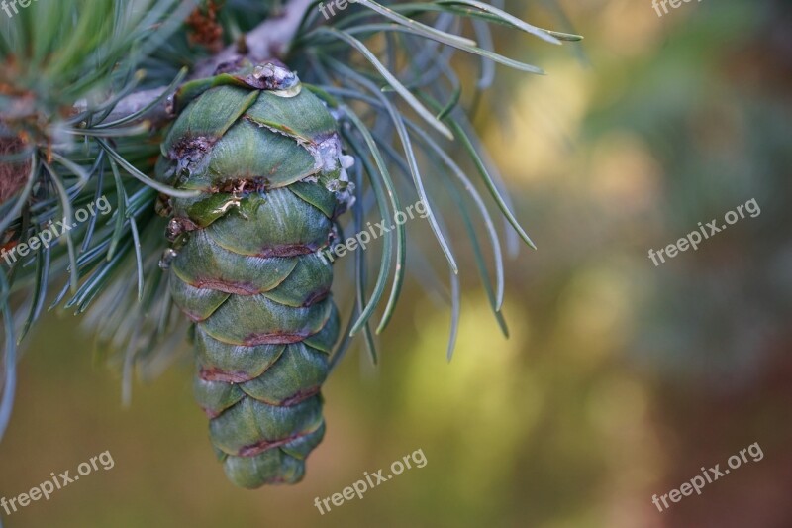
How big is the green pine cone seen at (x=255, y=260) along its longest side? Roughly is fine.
3 inches, roughly.
